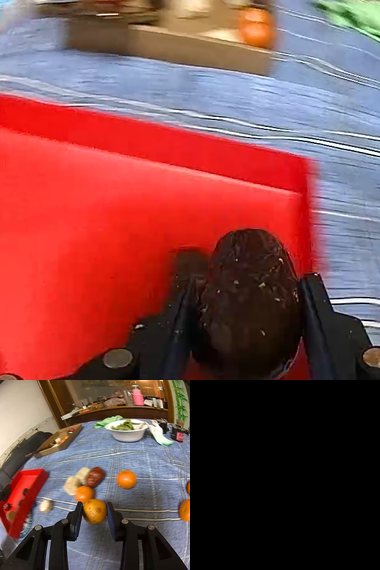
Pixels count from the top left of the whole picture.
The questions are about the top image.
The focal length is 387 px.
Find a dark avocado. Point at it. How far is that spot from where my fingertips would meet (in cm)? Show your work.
Where the fingertips would meet: at (247, 283), depth ~ 13.1 cm
Dark avocado: at (250, 311), depth ~ 9.9 cm
Ahead = object depth - fingertip depth = 9.9 - 13.1 = -3.2 cm
Right of the fingertips ~ 0.1 cm
Down from the fingertips ~ -0.1 cm
Total distance = sqrt(ahead**2 + right**2 + down**2) = sqrt((-3.2)**2 + 0.1**2 + (-0.1)**2) = 3.2 cm
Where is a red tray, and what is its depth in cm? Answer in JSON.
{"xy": [46, 201], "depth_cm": 21.0}
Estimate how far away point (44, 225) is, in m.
0.198
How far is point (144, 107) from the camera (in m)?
0.296
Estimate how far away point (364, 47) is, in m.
0.488
